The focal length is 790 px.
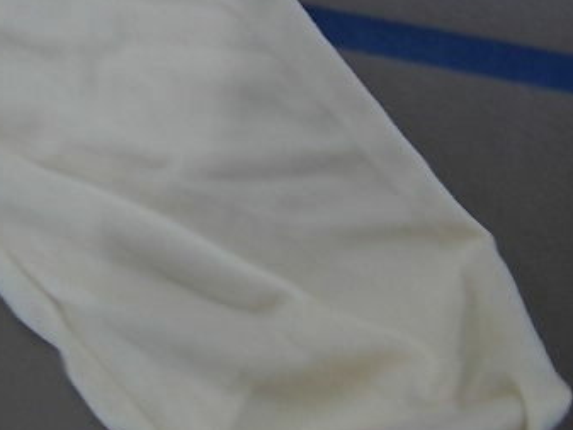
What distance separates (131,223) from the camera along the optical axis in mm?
214

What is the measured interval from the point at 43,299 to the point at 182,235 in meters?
0.043

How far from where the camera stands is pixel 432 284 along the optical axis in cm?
20.9

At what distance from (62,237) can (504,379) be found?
0.121m

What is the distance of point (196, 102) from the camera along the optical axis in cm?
21.5

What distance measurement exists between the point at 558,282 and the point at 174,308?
0.101 m

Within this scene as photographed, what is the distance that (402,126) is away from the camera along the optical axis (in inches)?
8.31

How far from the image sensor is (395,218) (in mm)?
210

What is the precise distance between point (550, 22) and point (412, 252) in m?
0.070

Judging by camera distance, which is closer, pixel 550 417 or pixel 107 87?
pixel 550 417

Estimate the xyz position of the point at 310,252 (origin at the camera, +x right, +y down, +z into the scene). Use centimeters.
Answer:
(0.6, 1.0, 21.1)

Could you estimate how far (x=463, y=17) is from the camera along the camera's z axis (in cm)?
20.9

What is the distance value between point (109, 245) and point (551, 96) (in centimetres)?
12.5

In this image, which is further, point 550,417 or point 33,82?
point 33,82

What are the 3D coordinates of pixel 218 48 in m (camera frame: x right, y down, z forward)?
(-0.019, -0.046, 0.214)

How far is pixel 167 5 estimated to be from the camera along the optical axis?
0.215 meters

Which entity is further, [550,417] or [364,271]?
[364,271]

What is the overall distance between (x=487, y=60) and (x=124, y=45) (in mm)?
99

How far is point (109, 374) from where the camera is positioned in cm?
21.4

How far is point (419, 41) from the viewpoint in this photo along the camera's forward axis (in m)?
0.210

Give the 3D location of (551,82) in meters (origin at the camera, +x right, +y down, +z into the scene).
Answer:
(0.069, -0.035, 0.208)
